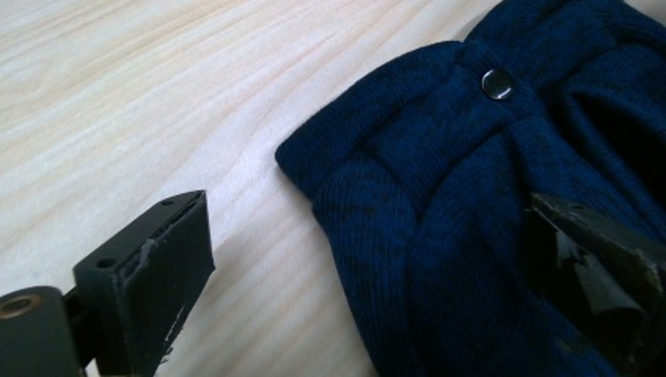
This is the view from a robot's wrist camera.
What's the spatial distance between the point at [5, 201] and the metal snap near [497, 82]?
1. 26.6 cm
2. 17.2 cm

2.

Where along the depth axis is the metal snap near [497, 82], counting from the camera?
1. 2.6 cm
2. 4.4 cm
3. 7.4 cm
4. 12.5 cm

4.

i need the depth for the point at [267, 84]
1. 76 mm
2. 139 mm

2.

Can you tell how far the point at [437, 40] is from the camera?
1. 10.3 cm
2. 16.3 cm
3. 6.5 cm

2.

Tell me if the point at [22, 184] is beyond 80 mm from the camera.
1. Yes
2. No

1.

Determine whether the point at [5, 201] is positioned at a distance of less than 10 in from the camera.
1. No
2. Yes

2.

